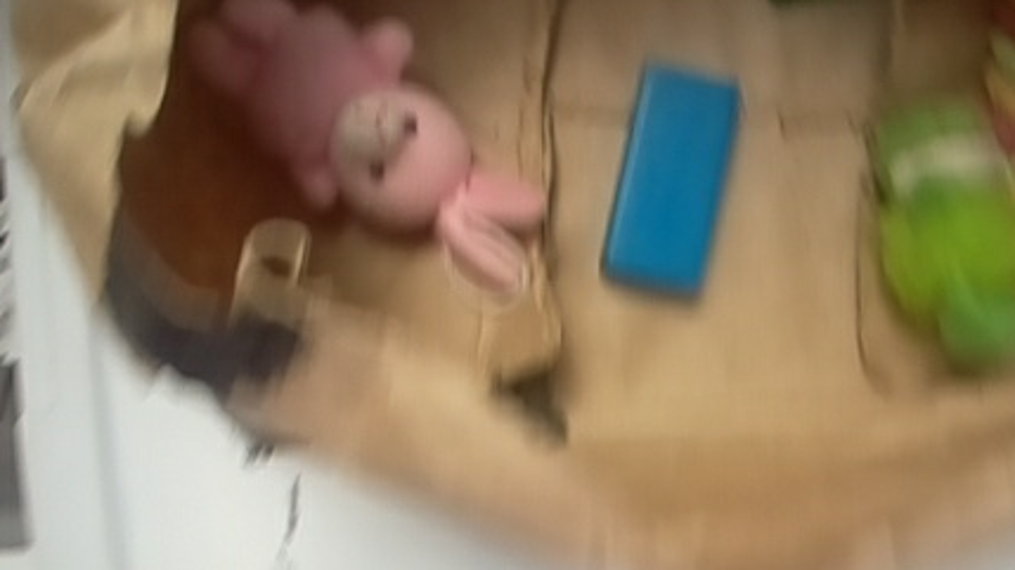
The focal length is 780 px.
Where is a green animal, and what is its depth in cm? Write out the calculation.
Pixel: (959, 258)
Edges: (938, 103), (975, 370)
Span in the image = sqrt((975 - 938)**2 + (370 - 103)**2) = 270 px
Physical span ~ 7.7 cm
Distance = focal length * physical span / span in the image = 780 * 7.7 / 270 = 22.2 cm
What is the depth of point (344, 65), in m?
0.219
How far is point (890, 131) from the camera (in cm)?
22.6
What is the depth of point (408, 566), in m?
0.255
